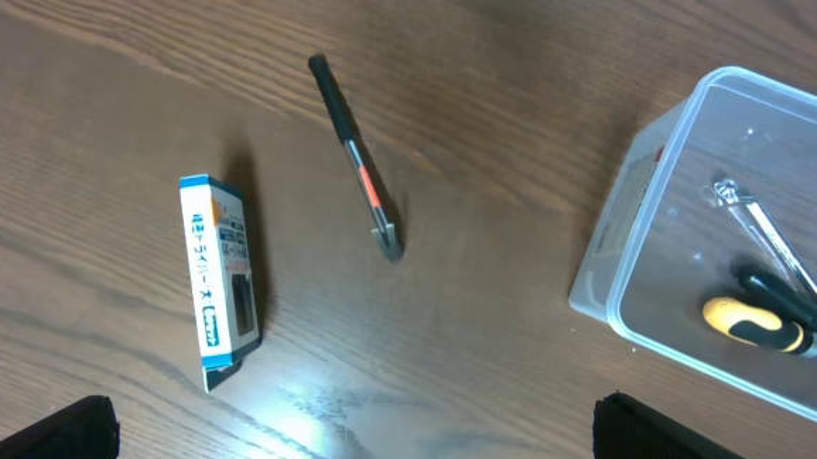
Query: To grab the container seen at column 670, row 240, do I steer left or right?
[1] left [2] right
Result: [2]
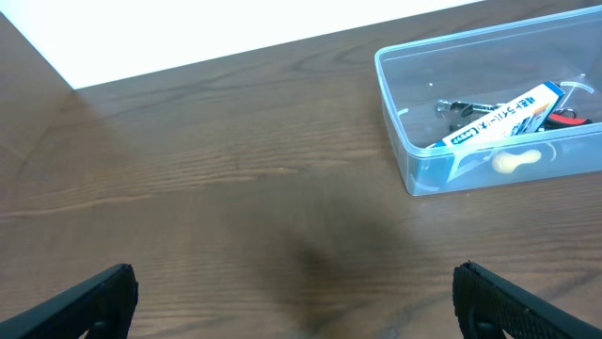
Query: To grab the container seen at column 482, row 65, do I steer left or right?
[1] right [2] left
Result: [1]
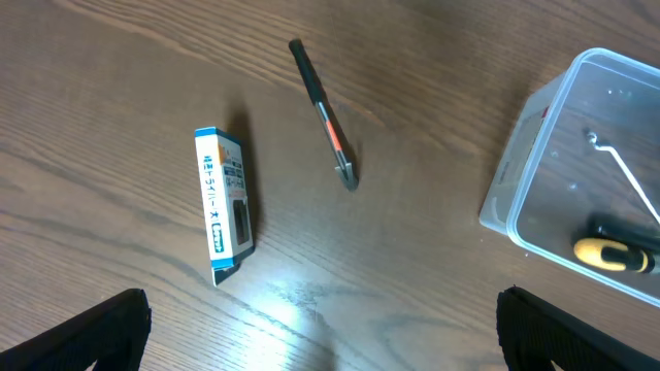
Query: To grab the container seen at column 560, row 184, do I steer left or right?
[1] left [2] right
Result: [2]
